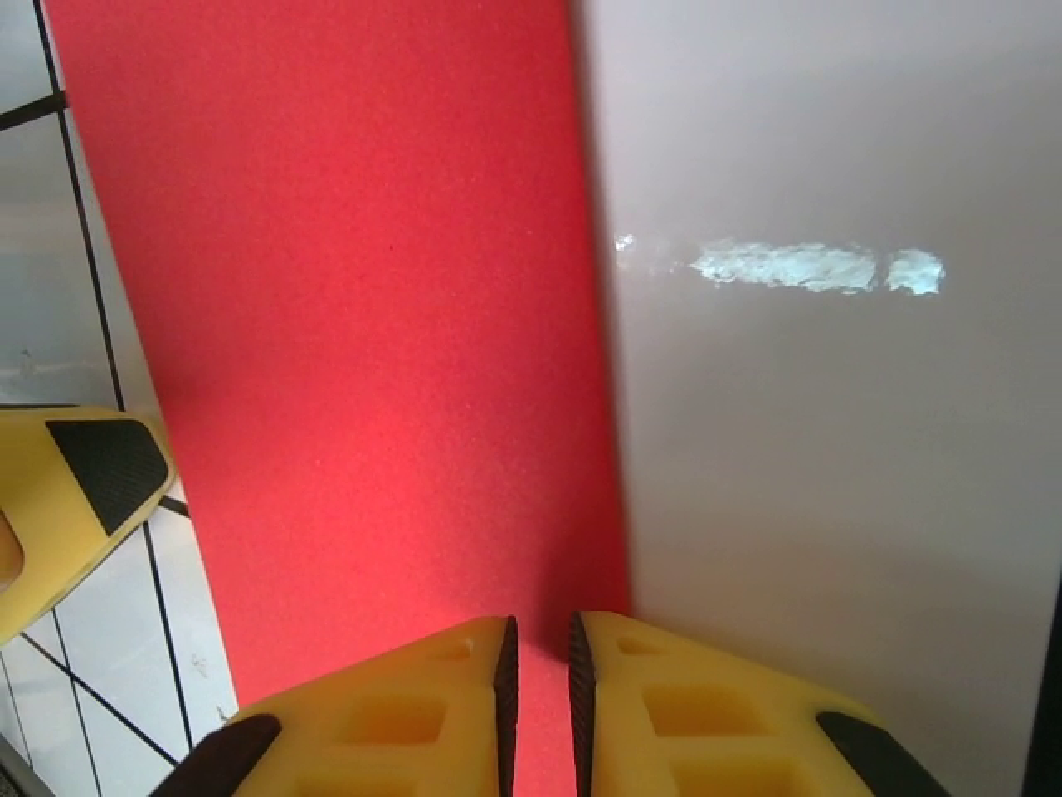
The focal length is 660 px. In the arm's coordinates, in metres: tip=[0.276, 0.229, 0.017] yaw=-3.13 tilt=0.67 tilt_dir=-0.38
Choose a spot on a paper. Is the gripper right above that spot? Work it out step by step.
Paper: at (365, 332)
Going straight down, the gripper lands at: (559, 636)
Gap right in the image: about -0.034 m
Gap up in the image: about 0.043 m
Image right, in the arm's axes = (cos(yaw), sin(yaw)) = (cos(-3.13), sin(-3.13)) = (-1.000, -0.012)
Image up, in the arm's axes = (-sin(yaw), cos(yaw)) = (0.012, -1.000)
Move = gap right * image right + gap up * image up = -0.034 * (-1.000, -0.012) + 0.043 * (0.012, -1.000) = (0.035, -0.043) m
New position = tip + move = (0.276, 0.229) + (0.035, -0.043) = (0.311, 0.186) m
Distance to move = sqrt(0.035^2 + (-0.043)^2) = 0.055 m
Lined up (within 0.02 m)? 0.055 >= 0.02, so no
